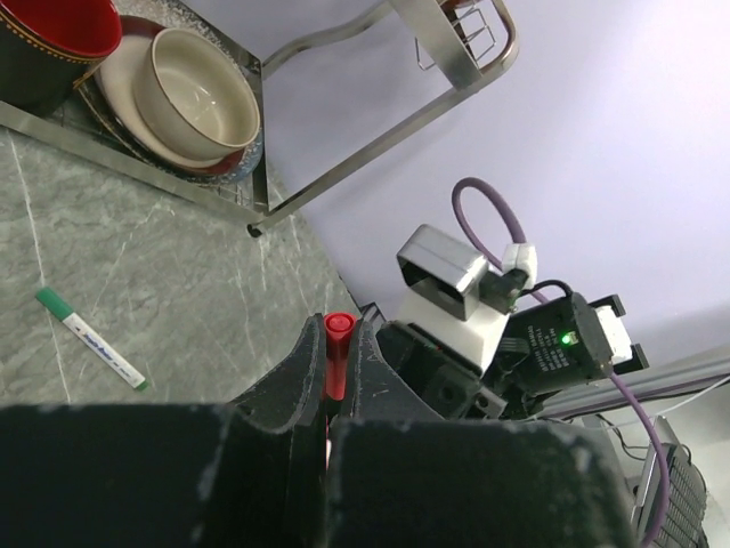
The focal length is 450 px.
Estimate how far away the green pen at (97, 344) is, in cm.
38.4
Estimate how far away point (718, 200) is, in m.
0.612
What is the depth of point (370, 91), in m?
0.709
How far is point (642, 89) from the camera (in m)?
0.593
